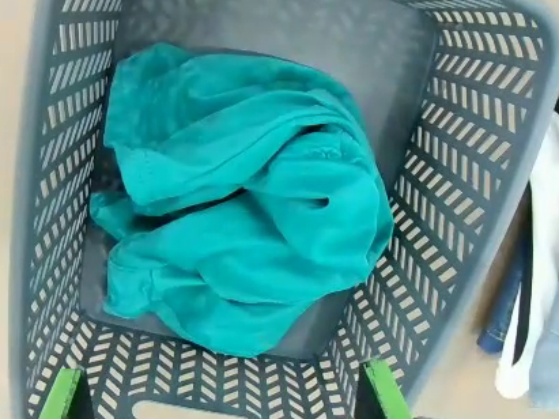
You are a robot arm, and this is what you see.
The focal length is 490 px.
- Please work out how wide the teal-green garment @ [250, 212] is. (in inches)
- The real width of the teal-green garment @ [250, 212] is roughly 5.5 in.
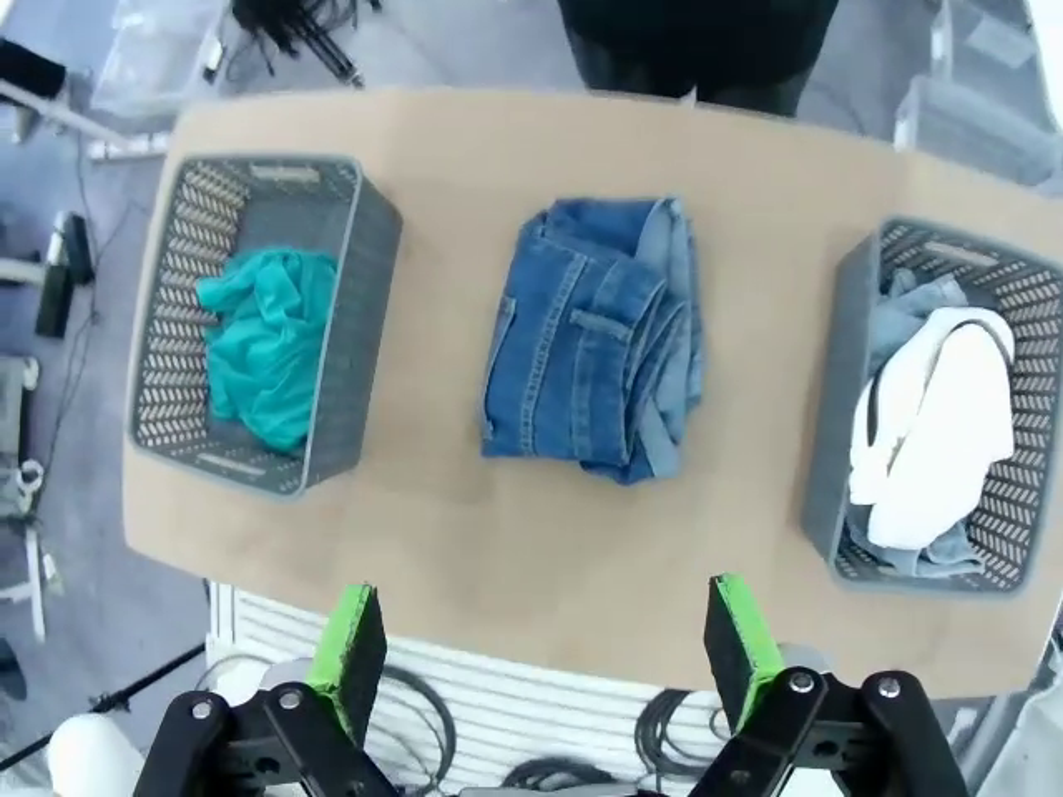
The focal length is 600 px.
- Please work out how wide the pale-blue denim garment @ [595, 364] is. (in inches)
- The real width of the pale-blue denim garment @ [595, 364] is roughly 7.5 in.
